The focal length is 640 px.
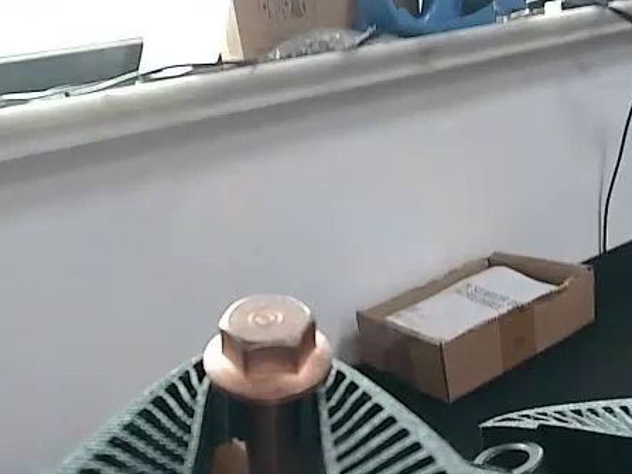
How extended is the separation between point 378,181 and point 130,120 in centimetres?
22.2

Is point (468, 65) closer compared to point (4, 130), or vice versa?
point (4, 130)

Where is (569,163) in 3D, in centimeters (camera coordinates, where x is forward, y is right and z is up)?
(70.8, 27.8, 8.1)

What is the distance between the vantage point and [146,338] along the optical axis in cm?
48.5

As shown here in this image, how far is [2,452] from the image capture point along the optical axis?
1.471 feet

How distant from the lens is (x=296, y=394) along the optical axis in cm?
10.3

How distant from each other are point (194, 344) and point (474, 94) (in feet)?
1.148

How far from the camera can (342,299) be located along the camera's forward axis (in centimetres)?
56.6

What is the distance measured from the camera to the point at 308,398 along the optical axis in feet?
0.347

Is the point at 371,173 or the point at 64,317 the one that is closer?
the point at 64,317

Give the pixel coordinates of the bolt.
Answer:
(267, 355)

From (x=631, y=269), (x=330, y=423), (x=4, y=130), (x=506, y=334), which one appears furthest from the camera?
(x=631, y=269)

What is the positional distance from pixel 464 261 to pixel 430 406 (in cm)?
19.1

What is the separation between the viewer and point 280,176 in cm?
51.7

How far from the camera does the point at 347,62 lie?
20.17 inches

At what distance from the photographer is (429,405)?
0.494 m

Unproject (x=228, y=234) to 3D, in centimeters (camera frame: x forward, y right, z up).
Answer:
(50.2, -6.9, 0.2)

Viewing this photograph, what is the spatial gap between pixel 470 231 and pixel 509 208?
59 millimetres
